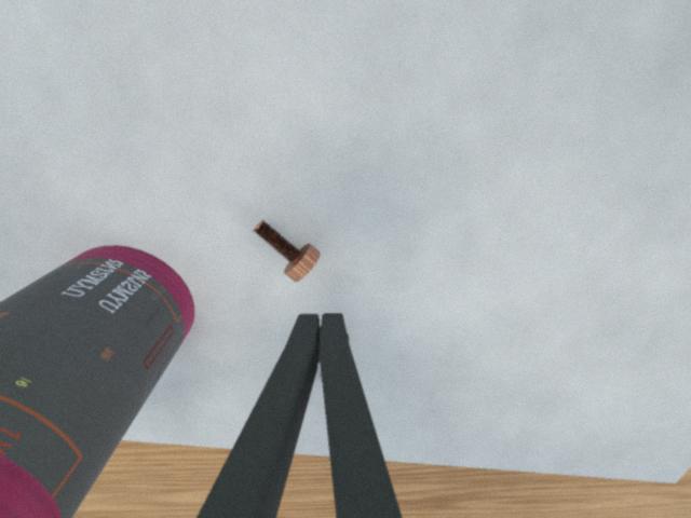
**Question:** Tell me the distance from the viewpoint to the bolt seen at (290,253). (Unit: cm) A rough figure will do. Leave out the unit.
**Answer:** 16

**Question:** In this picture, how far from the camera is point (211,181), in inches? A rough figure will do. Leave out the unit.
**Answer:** 6

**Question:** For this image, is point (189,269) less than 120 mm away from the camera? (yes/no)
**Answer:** no

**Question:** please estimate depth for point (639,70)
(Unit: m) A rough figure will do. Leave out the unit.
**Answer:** 0.14

